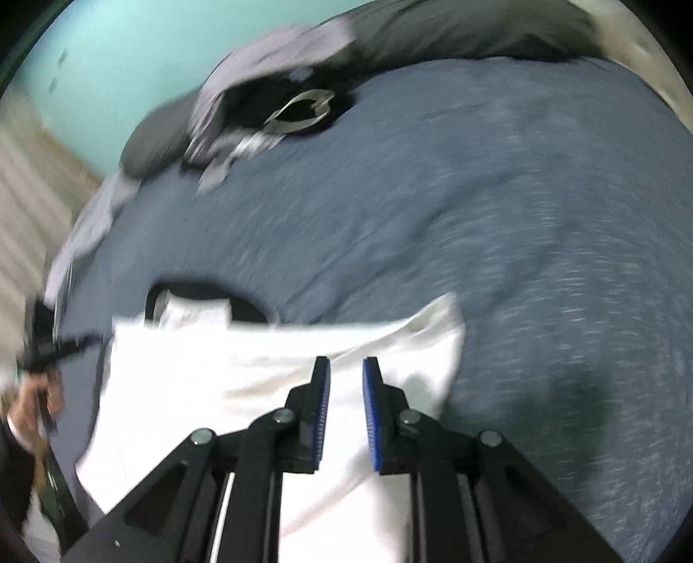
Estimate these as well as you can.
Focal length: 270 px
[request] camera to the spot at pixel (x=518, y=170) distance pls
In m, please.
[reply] About 0.206 metres
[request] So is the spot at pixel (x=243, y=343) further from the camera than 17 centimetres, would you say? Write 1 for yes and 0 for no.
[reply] 1
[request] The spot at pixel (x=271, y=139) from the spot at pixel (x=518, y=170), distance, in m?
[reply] About 0.444 metres
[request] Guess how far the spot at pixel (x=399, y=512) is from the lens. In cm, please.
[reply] About 11.5 centimetres
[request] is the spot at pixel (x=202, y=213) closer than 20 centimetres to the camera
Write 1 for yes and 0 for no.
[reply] 0
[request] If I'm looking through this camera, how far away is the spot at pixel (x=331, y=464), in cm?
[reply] About 14.5 centimetres
